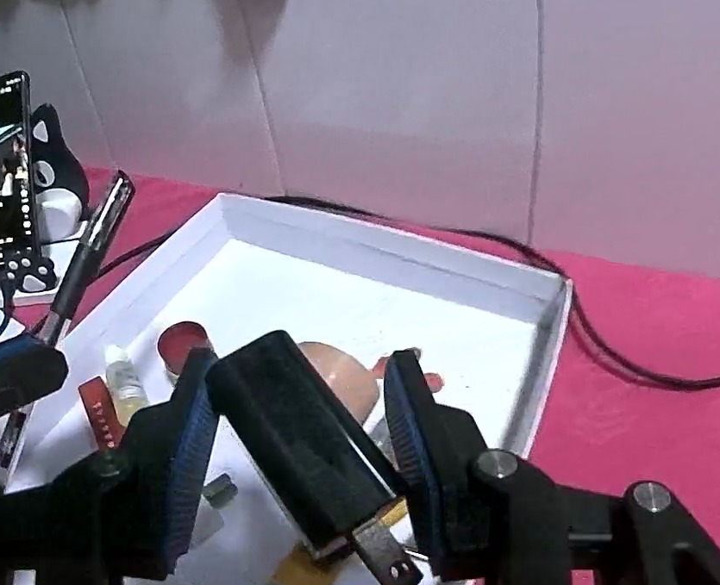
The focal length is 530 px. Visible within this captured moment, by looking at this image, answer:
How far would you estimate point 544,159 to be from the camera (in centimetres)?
31.8

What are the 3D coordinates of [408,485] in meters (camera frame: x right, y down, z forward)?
(0.009, 0.035, 0.092)

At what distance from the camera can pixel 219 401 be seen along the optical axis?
105 millimetres

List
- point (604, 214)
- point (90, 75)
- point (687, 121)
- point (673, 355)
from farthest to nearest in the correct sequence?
point (90, 75), point (604, 214), point (673, 355), point (687, 121)

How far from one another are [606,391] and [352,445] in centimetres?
23.4

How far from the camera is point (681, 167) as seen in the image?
281mm

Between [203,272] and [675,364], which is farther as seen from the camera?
[203,272]

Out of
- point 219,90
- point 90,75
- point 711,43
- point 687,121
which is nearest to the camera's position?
point 711,43

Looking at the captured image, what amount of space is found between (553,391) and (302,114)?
9.88 inches

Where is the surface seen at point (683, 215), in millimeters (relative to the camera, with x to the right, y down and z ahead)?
(215, -43, 301)

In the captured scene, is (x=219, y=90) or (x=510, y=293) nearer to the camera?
(x=510, y=293)

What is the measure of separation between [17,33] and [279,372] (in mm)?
519

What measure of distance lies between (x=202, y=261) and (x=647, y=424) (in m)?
0.313

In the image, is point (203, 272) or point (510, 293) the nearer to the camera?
point (510, 293)

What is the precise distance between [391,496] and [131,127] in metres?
0.448

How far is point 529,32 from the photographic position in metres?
0.265

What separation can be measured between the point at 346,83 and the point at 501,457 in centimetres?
30.1

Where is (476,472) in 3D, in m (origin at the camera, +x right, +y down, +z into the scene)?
(0.019, 0.029, 0.080)

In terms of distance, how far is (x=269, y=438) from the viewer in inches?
3.64

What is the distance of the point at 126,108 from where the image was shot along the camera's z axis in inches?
16.65

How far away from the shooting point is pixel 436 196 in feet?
1.212

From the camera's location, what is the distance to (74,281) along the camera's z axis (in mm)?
183

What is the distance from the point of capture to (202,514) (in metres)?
0.246
